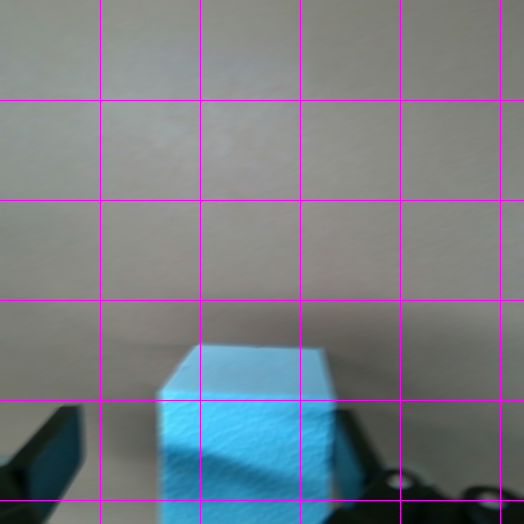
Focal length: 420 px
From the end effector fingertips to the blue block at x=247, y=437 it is 2.6 cm.
